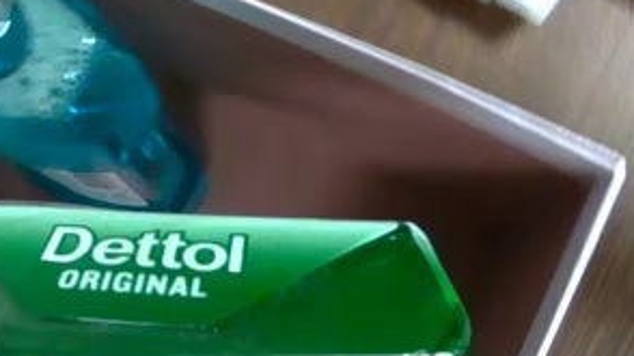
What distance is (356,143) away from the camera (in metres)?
0.250

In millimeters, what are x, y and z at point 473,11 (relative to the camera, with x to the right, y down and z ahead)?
(57, -62, 282)

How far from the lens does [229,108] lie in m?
0.264

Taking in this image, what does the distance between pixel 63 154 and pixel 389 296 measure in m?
0.109

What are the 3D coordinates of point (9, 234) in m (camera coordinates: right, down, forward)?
(-0.029, 0.005, 0.062)

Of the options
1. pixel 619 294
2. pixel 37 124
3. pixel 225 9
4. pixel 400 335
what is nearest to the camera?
pixel 400 335

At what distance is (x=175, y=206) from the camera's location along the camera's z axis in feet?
0.723

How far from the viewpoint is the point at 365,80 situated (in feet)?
0.613

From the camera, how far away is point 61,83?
13.2 centimetres

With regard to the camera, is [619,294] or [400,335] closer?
[400,335]

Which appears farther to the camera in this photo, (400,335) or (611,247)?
(611,247)

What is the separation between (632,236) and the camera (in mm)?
264

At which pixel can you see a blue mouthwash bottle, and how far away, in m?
[5,57], 0.125 m

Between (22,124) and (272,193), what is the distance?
13.6cm

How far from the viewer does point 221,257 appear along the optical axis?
62mm

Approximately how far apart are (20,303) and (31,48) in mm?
86

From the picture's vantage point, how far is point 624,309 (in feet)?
0.847

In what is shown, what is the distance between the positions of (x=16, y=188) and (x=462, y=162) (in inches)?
6.46
